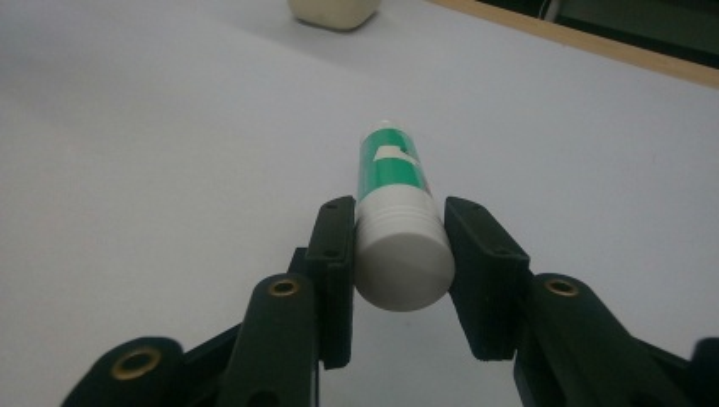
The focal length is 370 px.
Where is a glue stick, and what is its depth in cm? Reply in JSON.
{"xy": [402, 251], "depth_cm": 8.5}
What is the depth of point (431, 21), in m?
0.391
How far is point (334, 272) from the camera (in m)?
0.070
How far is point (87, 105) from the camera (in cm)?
27.0
